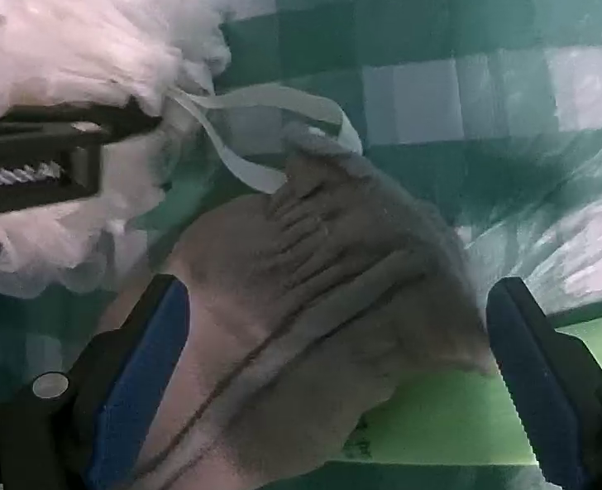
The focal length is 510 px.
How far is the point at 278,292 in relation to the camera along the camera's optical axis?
0.442 feet

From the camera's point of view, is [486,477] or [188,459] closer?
[188,459]

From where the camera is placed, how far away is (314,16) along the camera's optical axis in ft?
0.612

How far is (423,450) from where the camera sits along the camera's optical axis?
15.6 cm

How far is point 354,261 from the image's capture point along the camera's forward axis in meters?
0.124

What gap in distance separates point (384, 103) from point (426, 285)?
8.9 centimetres

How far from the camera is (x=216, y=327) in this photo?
5.61 inches

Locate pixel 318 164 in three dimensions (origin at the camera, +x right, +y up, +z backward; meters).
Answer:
(0.005, 0.021, -0.135)

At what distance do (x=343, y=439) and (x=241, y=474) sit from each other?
0.032 m

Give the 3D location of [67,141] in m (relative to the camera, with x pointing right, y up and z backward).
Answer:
(-0.061, 0.024, -0.120)

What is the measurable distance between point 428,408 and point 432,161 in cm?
8.5

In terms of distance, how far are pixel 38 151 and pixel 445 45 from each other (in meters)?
0.139

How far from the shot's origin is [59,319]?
0.253 m

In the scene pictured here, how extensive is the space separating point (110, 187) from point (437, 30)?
125 millimetres

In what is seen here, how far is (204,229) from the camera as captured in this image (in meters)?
0.152

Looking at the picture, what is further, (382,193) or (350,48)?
(350,48)

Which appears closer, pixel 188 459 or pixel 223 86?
pixel 188 459

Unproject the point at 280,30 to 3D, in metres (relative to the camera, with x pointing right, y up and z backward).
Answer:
(-0.009, 0.086, -0.193)

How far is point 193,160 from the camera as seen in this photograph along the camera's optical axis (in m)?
0.211

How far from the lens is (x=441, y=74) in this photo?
0.169 metres

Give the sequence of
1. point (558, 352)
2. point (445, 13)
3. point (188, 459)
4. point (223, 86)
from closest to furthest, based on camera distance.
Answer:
point (558, 352) < point (188, 459) < point (445, 13) < point (223, 86)

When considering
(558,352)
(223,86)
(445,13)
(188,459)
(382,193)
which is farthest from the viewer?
(223,86)
